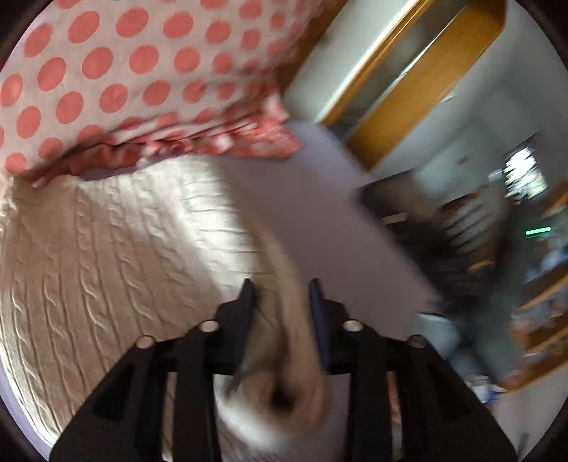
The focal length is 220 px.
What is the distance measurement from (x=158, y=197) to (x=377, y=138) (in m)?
1.580

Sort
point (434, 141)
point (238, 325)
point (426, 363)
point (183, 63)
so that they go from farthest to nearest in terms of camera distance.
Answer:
point (434, 141), point (183, 63), point (238, 325), point (426, 363)

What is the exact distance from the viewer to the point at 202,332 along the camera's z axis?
69 millimetres

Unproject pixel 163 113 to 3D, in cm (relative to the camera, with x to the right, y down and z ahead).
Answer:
(-12.7, -12.6, 18.0)

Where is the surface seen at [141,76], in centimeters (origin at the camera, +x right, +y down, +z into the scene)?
(-12.6, -13.9, 12.6)

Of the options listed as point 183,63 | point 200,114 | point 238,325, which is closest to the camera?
point 238,325

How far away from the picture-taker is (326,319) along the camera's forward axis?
0.083m

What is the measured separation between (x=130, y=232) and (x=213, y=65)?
0.601 ft

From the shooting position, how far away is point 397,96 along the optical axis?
112.9cm

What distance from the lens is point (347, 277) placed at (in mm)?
249

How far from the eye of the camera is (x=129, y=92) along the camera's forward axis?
0.425ft

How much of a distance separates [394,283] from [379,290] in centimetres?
4.5

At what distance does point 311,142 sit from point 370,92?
1.259 m

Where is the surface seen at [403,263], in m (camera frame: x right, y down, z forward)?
(0.211, 0.054, 0.336)

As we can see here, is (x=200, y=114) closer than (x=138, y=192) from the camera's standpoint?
No

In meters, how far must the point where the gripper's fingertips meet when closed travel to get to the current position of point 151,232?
0.110

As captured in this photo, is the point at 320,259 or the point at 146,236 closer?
the point at 146,236

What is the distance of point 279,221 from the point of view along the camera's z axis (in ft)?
0.793

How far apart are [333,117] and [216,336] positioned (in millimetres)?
640

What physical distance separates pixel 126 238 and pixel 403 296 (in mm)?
353

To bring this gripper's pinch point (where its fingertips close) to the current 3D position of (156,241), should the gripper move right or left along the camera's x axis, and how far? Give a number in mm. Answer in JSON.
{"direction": "left", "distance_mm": 97}

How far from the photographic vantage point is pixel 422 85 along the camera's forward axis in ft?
3.194

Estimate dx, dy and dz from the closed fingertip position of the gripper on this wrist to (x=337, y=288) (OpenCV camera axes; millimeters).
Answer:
(61, 27, 102)

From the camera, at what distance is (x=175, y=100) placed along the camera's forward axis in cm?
17.5

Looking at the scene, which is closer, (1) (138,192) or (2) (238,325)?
(2) (238,325)

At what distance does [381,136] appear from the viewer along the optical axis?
4.406 ft

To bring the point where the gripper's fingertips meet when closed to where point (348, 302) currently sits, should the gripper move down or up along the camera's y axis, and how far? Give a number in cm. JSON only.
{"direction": "down", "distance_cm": 4.3}
